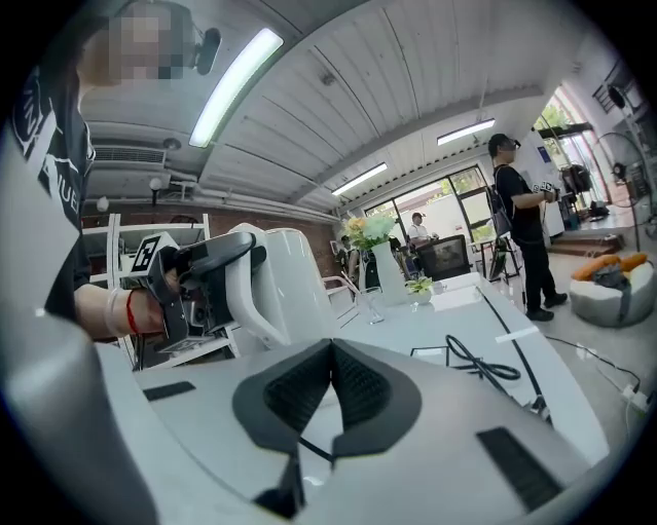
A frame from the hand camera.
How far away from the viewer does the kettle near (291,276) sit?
About 239 mm
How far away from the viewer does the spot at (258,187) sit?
About 2640 mm
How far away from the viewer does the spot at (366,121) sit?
About 1755 mm
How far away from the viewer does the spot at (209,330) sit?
About 165 mm
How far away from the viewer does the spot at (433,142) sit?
About 2299 mm
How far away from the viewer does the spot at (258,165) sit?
About 2121 mm
